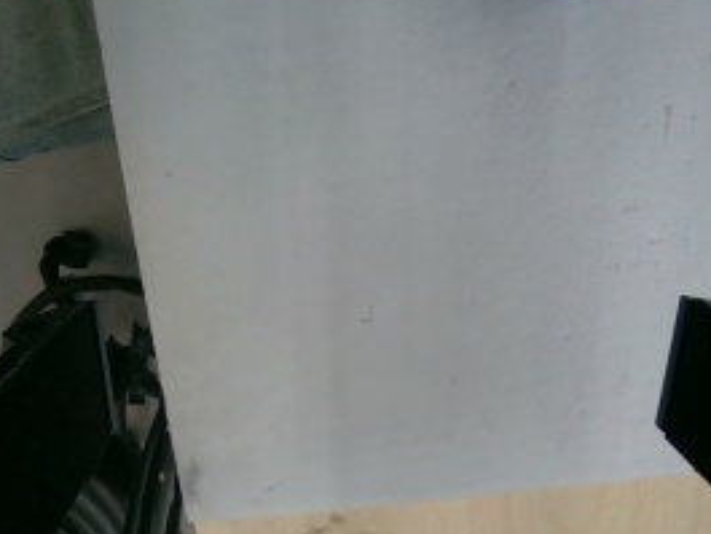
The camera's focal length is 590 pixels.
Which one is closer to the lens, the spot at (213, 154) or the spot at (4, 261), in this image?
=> The spot at (213, 154).
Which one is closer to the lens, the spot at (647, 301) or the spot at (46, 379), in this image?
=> The spot at (46, 379).
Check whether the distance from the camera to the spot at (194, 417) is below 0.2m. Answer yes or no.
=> No.
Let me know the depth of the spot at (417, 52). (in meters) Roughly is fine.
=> Approximately 0.24m.
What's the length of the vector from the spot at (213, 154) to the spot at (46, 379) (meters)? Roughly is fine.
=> Approximately 0.18m.
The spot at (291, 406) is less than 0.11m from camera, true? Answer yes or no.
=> No.
